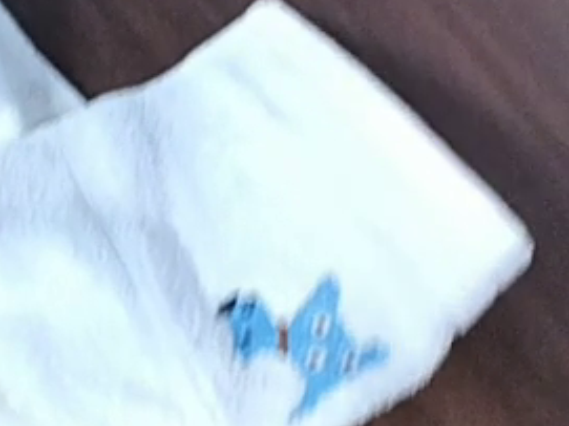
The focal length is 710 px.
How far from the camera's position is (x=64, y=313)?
20.6 centimetres

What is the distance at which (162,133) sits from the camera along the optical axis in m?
0.232

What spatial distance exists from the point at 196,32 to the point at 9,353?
0.134 m

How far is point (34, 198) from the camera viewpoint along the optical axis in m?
0.218

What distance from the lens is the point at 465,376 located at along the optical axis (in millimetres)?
226

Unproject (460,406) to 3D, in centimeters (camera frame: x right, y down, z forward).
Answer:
(5.9, 6.2, 22.4)

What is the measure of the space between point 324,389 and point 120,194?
0.293 feet

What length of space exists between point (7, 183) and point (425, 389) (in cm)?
15.2

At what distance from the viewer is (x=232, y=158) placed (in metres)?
0.223

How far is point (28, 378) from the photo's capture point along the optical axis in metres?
0.206

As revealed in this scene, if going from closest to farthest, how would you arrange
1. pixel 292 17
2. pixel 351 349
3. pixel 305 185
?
pixel 351 349
pixel 305 185
pixel 292 17

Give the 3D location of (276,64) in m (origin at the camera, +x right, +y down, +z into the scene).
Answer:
(-0.002, -0.049, 0.235)

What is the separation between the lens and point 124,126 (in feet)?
0.761

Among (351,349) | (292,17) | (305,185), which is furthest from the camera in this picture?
(292,17)

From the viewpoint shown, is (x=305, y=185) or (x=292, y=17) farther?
(x=292, y=17)

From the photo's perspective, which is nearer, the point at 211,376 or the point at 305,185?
the point at 211,376

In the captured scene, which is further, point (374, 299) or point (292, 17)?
point (292, 17)

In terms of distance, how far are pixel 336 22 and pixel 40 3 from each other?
11.8 cm

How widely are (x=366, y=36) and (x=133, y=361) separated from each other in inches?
5.57

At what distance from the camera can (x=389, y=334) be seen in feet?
0.608

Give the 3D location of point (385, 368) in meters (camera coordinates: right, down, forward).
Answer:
(0.027, 0.040, 0.182)

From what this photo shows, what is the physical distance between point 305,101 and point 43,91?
99mm

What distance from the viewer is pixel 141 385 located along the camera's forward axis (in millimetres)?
197
